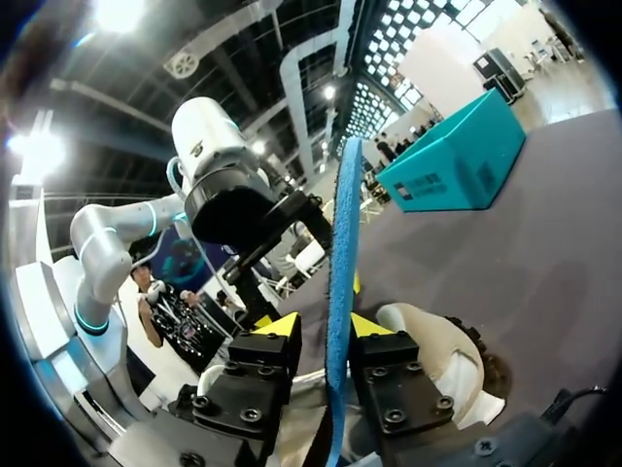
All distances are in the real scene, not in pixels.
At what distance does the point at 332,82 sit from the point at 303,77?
1.273 meters

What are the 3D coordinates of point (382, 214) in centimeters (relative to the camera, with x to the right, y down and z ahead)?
(23.4, -10.0, 80.4)

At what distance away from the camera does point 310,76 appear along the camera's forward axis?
16.863ft

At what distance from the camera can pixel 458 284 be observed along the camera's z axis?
0.216 m

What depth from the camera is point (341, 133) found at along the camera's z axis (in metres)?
7.542

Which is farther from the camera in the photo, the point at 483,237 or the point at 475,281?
the point at 483,237

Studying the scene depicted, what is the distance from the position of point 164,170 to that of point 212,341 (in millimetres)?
5999

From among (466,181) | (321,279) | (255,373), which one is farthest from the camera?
(321,279)

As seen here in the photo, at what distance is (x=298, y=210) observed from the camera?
0.191m

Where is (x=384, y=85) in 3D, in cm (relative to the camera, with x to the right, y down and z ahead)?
(206.8, -534.1, 539.8)

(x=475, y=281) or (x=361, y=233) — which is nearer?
(x=475, y=281)

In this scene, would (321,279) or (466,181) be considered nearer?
(466,181)

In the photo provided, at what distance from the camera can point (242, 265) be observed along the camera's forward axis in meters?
0.207

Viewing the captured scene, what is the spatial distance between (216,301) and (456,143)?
3357 millimetres

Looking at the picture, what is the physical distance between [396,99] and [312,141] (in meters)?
3.607

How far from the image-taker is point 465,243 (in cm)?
26.1

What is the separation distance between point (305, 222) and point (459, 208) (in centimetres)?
32.4

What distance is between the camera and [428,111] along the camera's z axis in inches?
193.68

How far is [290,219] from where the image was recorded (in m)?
0.193

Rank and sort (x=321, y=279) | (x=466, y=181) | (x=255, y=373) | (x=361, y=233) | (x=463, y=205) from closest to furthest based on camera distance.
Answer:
1. (x=255, y=373)
2. (x=466, y=181)
3. (x=463, y=205)
4. (x=321, y=279)
5. (x=361, y=233)

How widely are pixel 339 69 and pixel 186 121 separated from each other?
25.493 ft

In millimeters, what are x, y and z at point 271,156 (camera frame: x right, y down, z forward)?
(-2030, -3182, 7208)

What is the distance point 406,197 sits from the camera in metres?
0.513
